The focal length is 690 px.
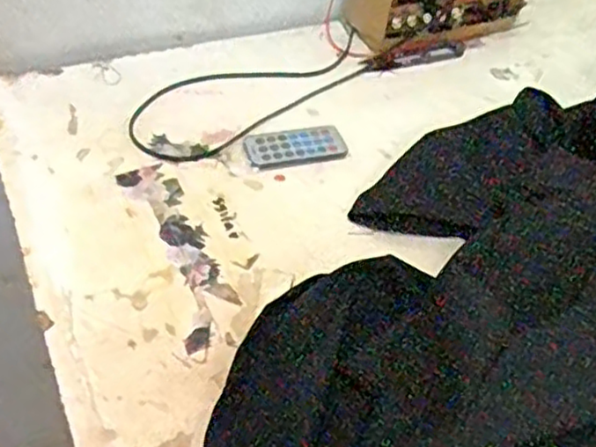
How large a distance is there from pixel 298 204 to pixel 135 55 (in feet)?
0.796

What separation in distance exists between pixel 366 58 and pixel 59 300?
0.386 m

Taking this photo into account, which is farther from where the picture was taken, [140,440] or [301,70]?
[301,70]

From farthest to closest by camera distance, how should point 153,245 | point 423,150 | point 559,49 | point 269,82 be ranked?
point 559,49, point 269,82, point 423,150, point 153,245

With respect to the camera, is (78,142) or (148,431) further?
(78,142)

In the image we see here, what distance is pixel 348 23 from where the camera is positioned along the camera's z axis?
2.382 feet

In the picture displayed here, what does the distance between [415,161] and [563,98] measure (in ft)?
0.753

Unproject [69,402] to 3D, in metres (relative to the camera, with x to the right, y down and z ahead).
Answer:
(-0.140, 0.109, 0.425)

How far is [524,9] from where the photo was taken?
0.756 m

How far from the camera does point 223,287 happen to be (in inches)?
19.21

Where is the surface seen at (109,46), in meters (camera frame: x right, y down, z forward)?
(-0.180, -0.169, 0.664)

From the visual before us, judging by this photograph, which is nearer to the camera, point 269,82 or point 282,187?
point 282,187

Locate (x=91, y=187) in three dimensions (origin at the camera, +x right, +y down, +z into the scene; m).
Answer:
(-0.162, -0.028, 0.546)

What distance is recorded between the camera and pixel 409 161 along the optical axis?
0.565 m

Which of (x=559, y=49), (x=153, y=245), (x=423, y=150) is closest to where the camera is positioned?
(x=153, y=245)

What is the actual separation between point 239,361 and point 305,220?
0.490 feet

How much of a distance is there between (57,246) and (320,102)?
0.271 m

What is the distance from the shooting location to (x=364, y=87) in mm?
659

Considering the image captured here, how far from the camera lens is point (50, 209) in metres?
0.531

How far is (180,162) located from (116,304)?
0.499ft

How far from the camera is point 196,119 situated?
0.605 m

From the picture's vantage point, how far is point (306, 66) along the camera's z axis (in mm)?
678

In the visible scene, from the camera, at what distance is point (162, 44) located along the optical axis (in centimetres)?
68.0
